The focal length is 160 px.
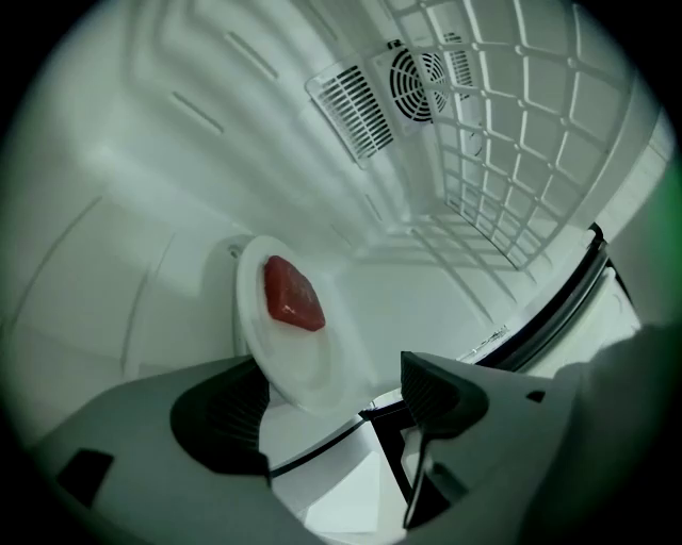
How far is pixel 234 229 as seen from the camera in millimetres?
147

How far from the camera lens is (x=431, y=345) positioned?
0.176 meters

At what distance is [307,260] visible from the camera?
23.2 centimetres

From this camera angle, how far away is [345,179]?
0.530 ft

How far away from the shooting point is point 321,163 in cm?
13.9

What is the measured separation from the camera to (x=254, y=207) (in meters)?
0.144

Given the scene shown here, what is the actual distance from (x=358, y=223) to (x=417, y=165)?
0.109m

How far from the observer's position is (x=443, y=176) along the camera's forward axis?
0.175 m

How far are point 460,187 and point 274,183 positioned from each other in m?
0.218

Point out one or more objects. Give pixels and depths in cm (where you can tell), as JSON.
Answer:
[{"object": "white plate", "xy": [305, 358]}, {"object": "fan vent", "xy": [422, 76]}, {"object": "wire shelf", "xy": [502, 160]}, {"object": "fridge floor", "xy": [426, 299], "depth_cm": 19.7}]

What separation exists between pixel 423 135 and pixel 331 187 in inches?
4.98

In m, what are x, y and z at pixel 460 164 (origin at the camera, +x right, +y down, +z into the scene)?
(0.130, -0.119, 0.132)

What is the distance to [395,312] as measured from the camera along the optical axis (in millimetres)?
214

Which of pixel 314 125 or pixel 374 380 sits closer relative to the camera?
pixel 314 125

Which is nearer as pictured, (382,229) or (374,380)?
(374,380)

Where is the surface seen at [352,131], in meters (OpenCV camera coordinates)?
(0.010, -0.135, 0.124)

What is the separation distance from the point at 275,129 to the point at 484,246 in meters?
0.269

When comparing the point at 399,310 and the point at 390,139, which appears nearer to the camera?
the point at 390,139
